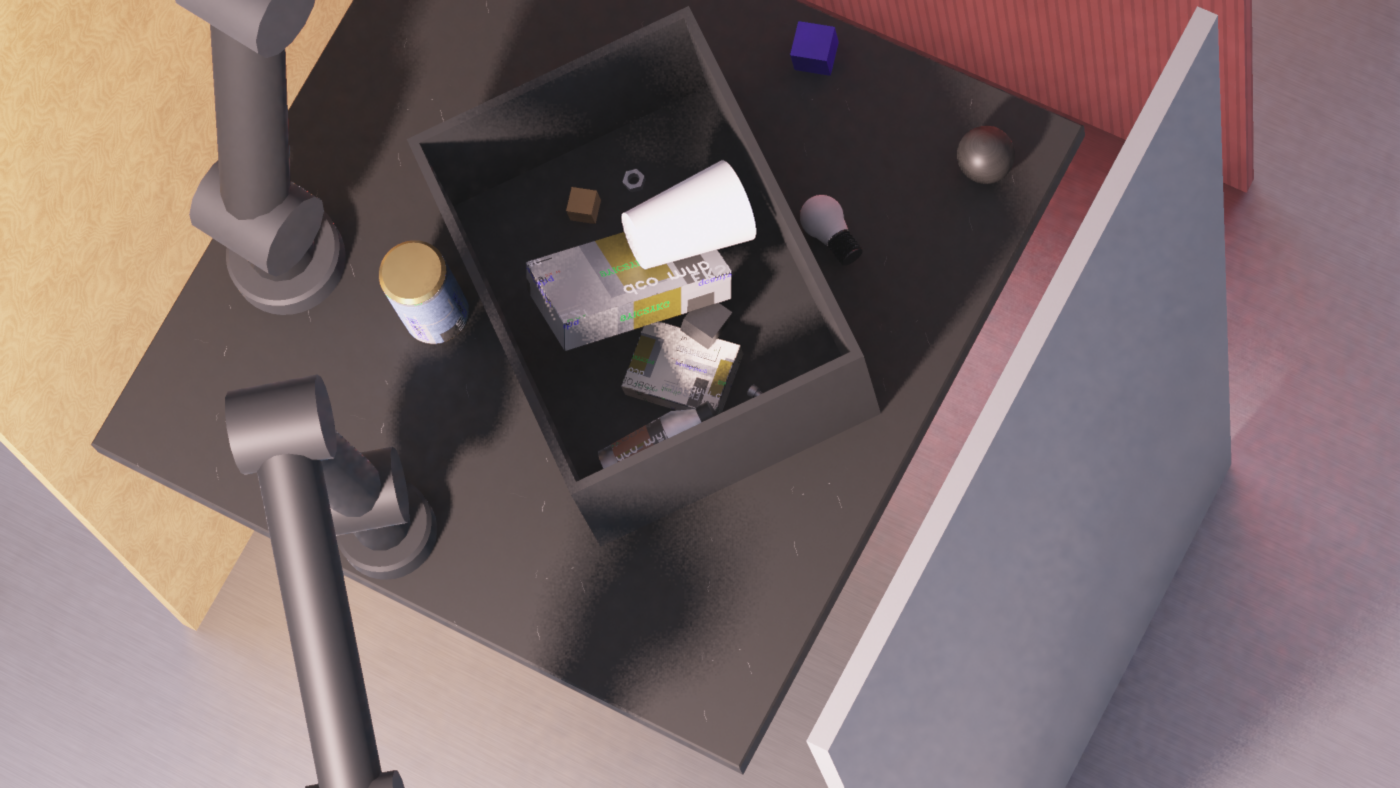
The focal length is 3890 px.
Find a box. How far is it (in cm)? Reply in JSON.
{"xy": [619, 289], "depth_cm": 370.3}
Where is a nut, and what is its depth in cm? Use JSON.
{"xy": [631, 175], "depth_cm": 386.6}
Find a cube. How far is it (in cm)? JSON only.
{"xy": [814, 48], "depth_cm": 385.2}
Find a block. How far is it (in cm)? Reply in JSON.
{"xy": [706, 324], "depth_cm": 374.4}
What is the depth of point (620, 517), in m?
3.71
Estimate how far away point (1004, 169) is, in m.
3.78
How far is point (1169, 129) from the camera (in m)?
3.46
